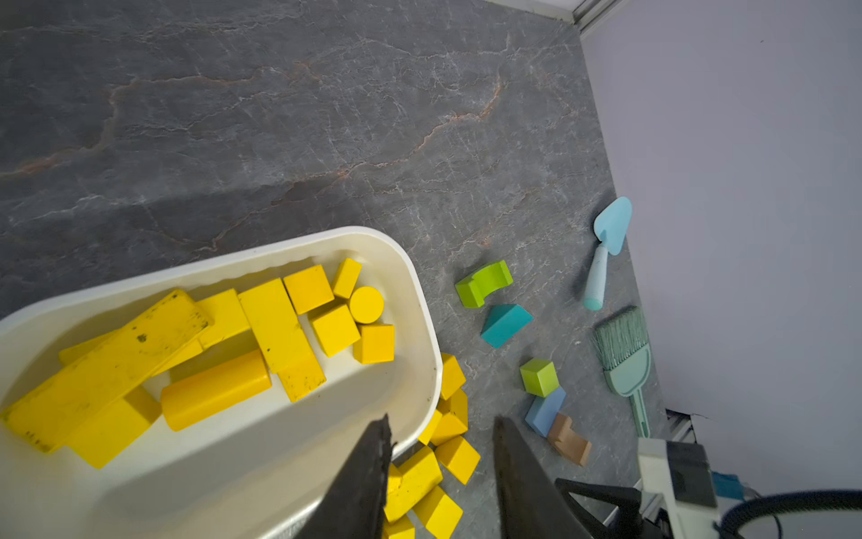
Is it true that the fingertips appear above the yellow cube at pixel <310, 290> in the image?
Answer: no
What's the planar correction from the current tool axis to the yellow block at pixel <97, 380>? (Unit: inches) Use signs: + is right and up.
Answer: -7.4, -1.6
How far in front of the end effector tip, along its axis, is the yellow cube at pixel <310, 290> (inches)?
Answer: 5.7
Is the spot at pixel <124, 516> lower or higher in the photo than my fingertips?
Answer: lower
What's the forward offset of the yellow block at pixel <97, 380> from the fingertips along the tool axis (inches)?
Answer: 2.4
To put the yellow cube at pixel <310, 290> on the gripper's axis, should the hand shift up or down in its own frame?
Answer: down
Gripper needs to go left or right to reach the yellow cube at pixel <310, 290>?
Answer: left
